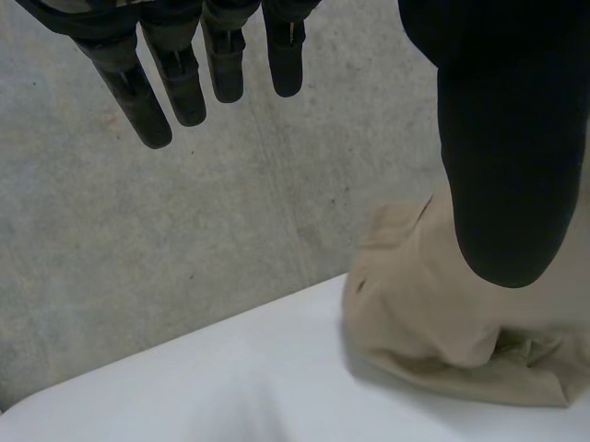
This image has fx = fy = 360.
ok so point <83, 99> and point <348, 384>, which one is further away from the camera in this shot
point <83, 99>

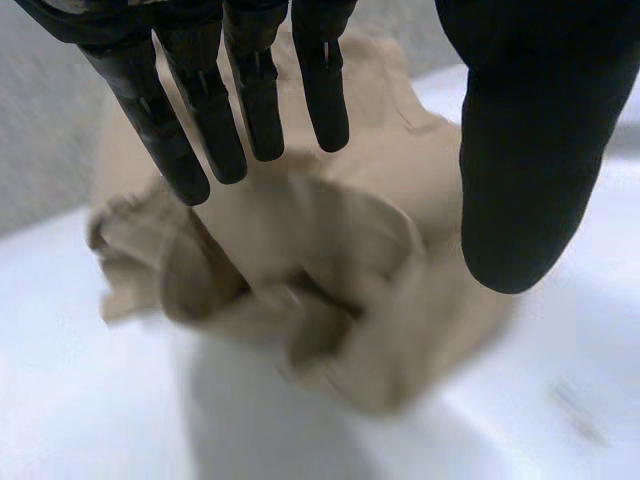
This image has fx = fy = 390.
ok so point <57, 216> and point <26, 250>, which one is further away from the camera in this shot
point <57, 216>

